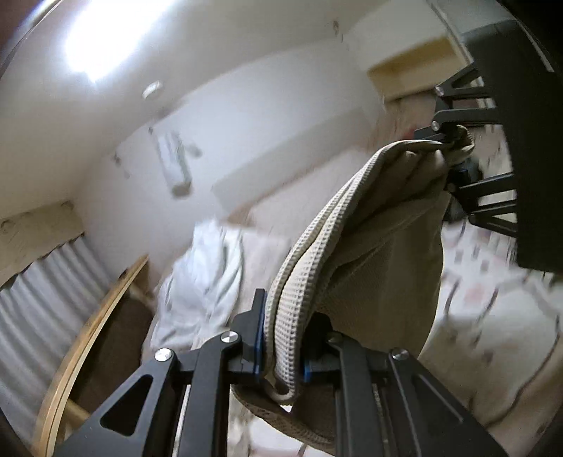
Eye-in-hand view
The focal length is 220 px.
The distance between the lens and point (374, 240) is 10 centimeters.
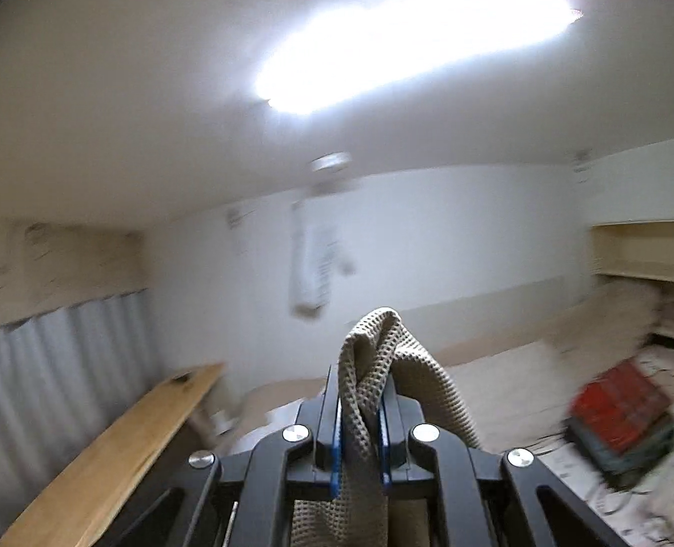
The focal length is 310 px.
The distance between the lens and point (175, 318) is 124 centimeters.
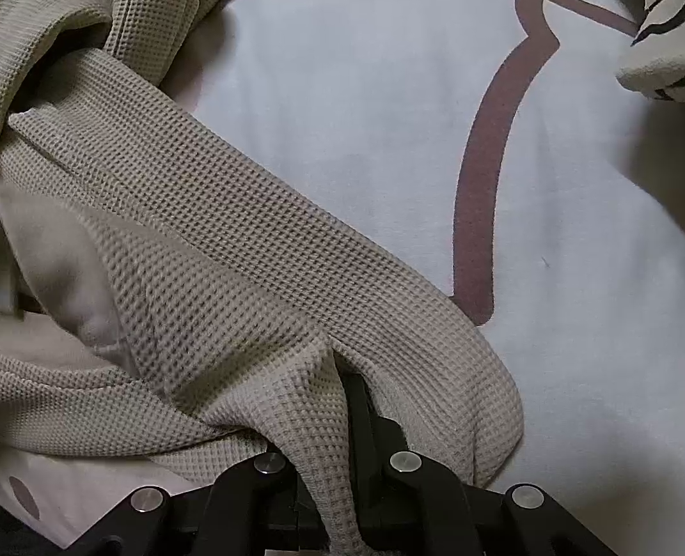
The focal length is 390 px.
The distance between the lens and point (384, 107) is 14 centimeters.
